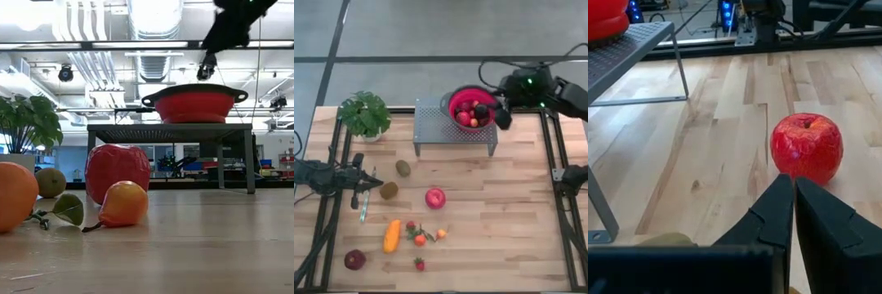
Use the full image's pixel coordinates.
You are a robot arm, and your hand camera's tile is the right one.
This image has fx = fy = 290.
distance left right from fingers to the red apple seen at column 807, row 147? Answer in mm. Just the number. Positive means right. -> 31
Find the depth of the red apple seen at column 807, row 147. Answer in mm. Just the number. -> 288
